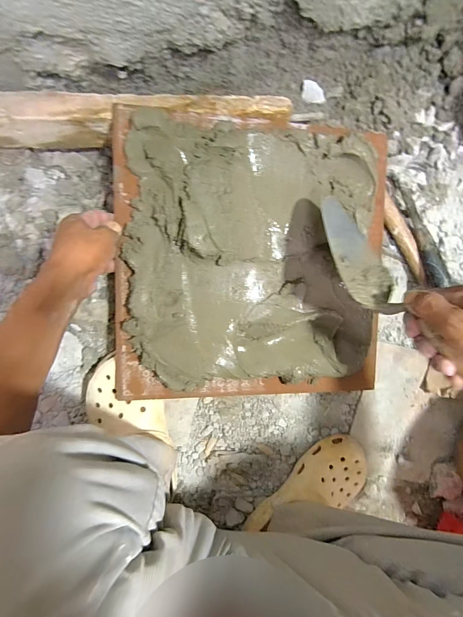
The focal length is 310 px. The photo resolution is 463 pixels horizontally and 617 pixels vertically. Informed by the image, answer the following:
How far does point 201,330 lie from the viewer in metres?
0.44

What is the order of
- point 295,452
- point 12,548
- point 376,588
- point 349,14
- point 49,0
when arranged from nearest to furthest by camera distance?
point 12,548, point 376,588, point 49,0, point 349,14, point 295,452

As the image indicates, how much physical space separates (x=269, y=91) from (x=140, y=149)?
29.6 cm

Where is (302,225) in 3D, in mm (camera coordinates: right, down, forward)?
(102, -119, 446)

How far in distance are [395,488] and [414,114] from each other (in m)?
0.67

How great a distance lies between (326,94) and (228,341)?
479 millimetres

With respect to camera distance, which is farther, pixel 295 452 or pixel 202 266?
pixel 295 452

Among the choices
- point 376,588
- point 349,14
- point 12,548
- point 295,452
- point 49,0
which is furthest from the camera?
point 295,452

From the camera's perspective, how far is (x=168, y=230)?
410 millimetres

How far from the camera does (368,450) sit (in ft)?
1.79

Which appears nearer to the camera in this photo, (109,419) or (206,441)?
(109,419)

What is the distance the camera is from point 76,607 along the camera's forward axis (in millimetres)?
102

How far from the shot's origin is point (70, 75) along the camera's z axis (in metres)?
0.43

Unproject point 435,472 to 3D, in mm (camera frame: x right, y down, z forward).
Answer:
(369, 297, 551)

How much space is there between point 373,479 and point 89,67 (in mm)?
796

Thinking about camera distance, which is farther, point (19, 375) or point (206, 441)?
point (206, 441)

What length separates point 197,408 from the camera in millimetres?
511

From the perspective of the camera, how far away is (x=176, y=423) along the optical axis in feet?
1.64

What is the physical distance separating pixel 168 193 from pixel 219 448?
1.356ft

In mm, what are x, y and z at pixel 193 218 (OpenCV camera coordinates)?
(-49, -116, 405)

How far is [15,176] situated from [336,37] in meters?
0.52

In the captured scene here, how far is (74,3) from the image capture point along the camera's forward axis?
1.082 feet

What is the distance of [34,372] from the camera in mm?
286
